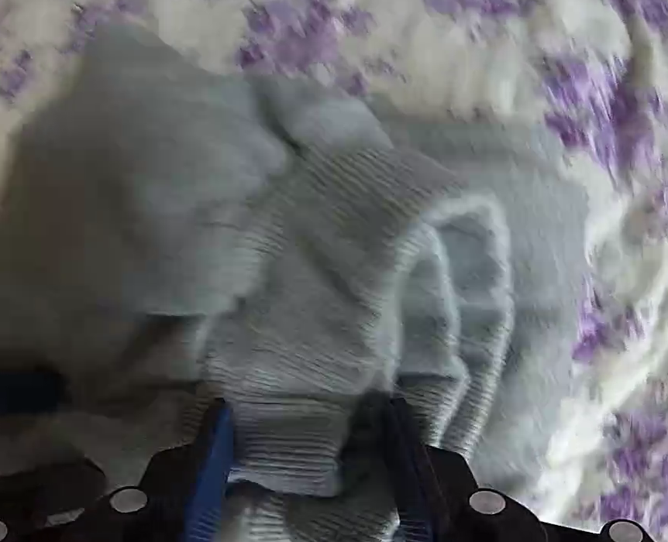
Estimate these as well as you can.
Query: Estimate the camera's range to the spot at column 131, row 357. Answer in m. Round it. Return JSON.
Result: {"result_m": 0.14}
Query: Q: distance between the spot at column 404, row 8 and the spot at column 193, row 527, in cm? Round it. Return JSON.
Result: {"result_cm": 23}
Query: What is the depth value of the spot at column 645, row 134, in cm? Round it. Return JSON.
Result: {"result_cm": 17}
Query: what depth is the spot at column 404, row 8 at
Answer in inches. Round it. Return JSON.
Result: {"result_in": 8}
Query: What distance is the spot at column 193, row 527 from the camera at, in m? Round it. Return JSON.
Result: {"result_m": 0.07}
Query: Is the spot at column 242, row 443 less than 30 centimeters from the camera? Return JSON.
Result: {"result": true}
